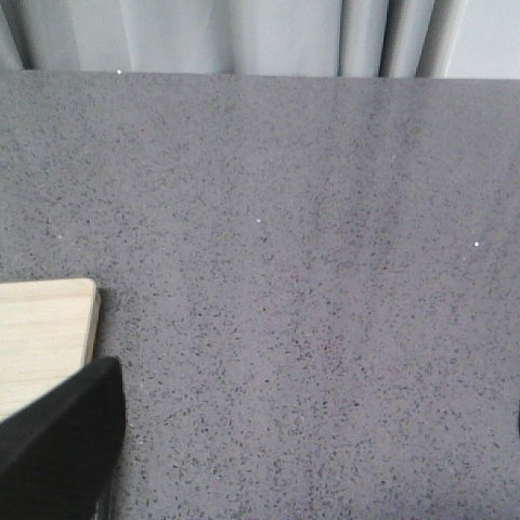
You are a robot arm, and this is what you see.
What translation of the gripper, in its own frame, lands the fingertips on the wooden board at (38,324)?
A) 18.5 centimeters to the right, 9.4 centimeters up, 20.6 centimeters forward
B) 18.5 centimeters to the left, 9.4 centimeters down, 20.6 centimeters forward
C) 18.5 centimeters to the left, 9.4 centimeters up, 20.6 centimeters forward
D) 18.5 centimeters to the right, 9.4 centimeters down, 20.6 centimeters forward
B) 18.5 centimeters to the left, 9.4 centimeters down, 20.6 centimeters forward
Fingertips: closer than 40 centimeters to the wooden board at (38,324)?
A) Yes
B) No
A) Yes
